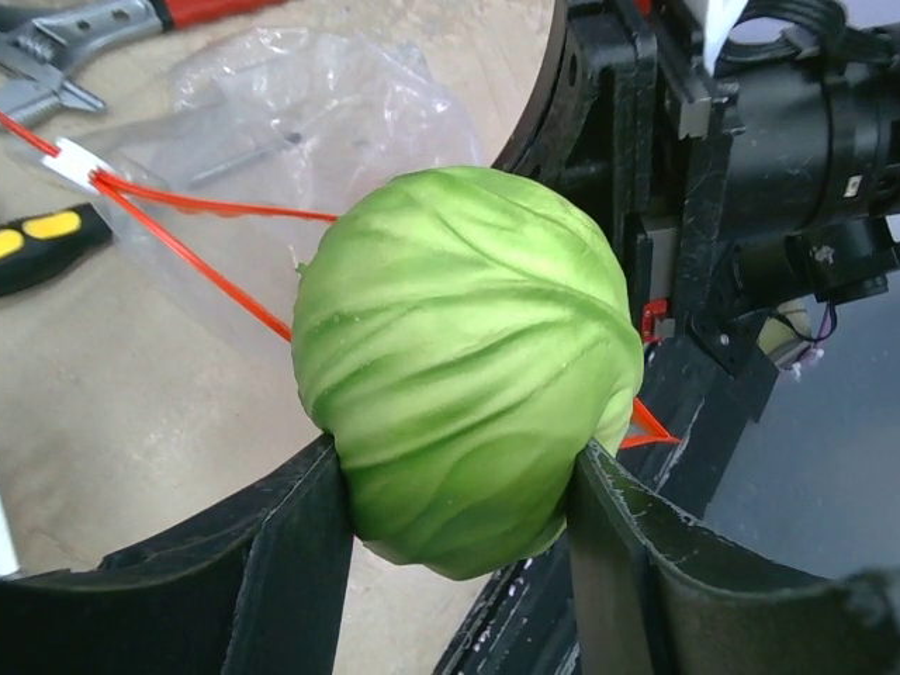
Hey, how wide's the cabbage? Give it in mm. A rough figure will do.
72
